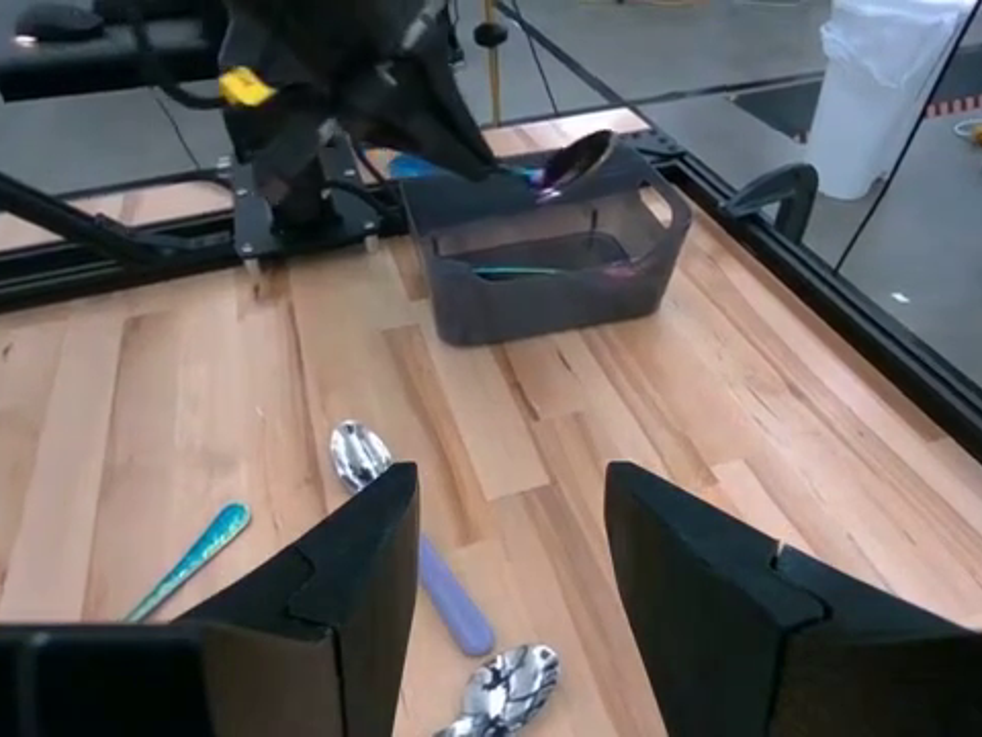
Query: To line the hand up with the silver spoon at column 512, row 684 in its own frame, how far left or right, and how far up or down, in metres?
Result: The alignment correction needed for the silver spoon at column 512, row 684 in the end effector's frame is 0.013 metres right and 0.184 metres down.
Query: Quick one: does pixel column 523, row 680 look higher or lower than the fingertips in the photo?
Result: Pixel column 523, row 680 is lower in the photo.
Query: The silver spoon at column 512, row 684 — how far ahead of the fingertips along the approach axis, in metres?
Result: 0.138 metres.
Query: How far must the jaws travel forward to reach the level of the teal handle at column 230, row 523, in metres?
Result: Around 0.240 metres to go.
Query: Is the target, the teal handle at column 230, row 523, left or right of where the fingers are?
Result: left
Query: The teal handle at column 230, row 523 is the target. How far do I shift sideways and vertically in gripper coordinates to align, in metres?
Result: The in-plane displacement from the gripper axis to the teal handle at column 230, row 523 amounts to 0.147 metres left and 0.166 metres down.
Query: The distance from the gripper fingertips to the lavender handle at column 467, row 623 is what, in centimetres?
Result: The fingertips are 25.4 centimetres from the lavender handle at column 467, row 623.
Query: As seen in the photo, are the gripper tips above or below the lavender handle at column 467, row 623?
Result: The gripper tips appear above the lavender handle at column 467, row 623 in the photo.
